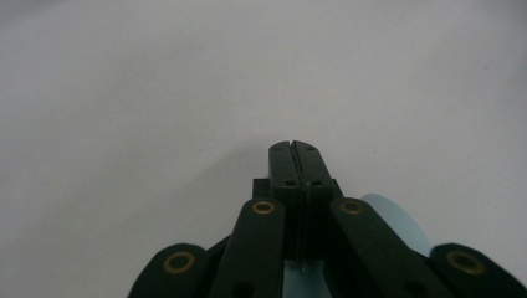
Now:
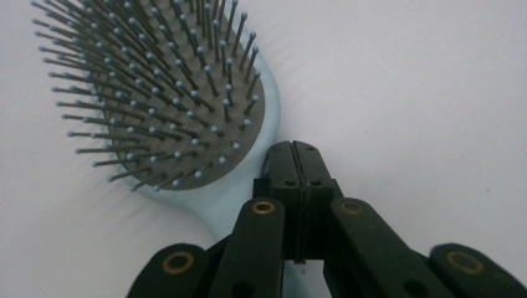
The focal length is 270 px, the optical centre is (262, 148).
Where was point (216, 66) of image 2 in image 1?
out of view
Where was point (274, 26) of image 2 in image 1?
out of view
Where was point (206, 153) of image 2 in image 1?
out of view
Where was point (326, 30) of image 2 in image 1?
out of view
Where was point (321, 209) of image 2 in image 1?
on the gripper
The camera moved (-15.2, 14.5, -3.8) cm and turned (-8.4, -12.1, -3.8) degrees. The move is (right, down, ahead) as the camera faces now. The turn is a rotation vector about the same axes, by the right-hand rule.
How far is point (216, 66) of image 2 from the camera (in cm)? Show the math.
Same point in image 1: out of view, so can't triangulate
Estimated depth: about 9.3 cm
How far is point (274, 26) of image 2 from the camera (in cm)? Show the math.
Same point in image 1: out of view, so can't triangulate
Estimated depth: about 13.0 cm
